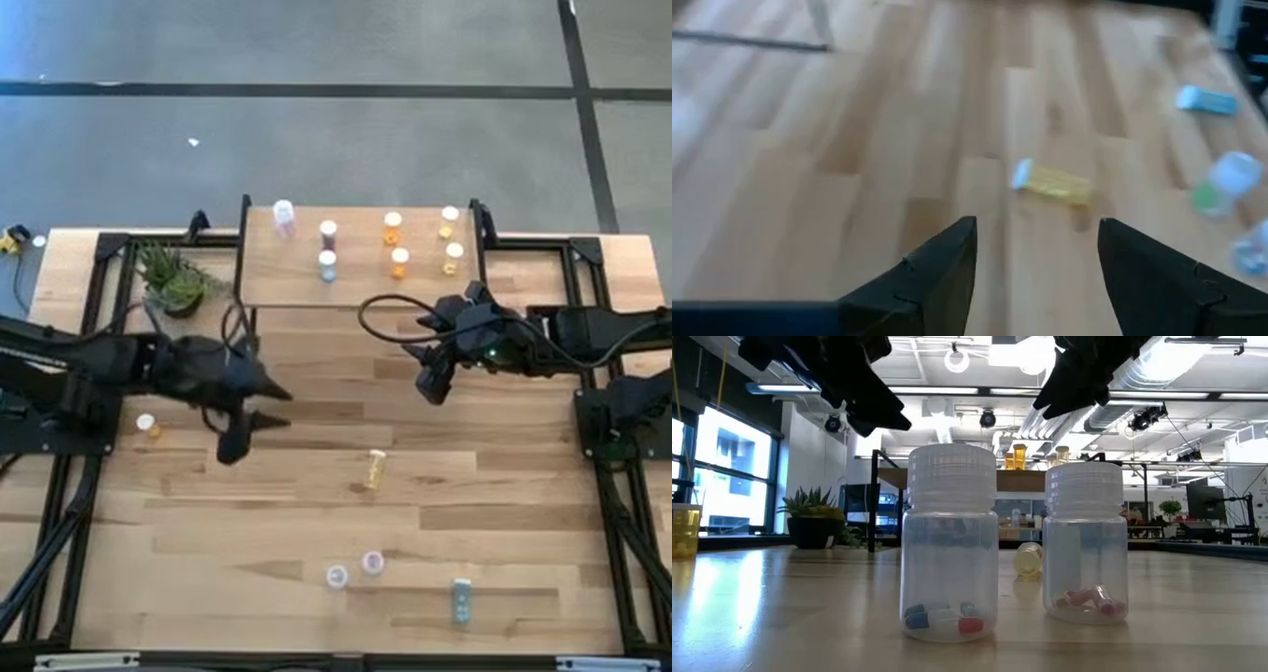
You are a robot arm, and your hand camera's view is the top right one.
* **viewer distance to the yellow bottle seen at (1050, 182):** 0.326m
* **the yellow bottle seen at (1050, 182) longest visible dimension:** 0.074m
